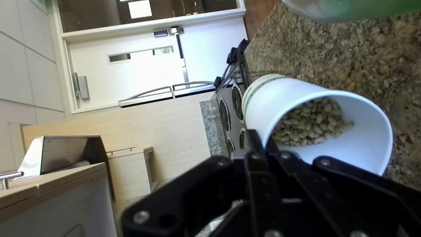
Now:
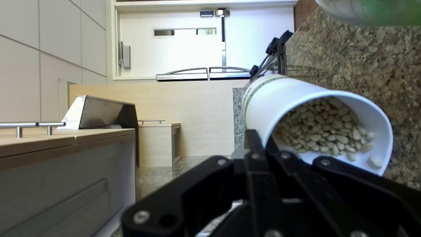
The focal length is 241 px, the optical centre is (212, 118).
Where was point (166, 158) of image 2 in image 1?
[143, 186]
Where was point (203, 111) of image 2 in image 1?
[173, 130]
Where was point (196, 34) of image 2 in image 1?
[153, 54]
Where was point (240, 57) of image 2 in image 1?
[201, 71]
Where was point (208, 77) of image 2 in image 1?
[173, 95]
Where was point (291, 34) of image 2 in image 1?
[248, 42]
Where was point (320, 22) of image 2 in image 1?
[274, 27]
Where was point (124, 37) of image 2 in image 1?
[77, 68]
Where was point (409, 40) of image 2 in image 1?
[361, 33]
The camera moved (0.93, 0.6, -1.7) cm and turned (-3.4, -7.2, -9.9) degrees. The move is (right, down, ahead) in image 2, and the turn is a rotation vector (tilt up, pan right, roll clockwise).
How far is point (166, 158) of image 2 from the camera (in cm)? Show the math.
Match in image 1: (143, 186)
Lens distortion: small
Without the rotation = (143, 186) rotated by (3.4, 7.2, 9.9) degrees = (166, 159)
Shift in y = 159 − 158 = 1 px, too small to triangulate
Estimated depth ≈ 150.1 cm
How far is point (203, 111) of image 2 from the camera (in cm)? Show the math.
Match in image 1: (173, 130)
Lens distortion: small
Without the rotation = (173, 130) rotated by (3.4, 7.2, 9.9) degrees = (203, 111)
Shift in x = 203 − 203 = 0 px, too small to triangulate
Estimated depth ≈ 181.2 cm
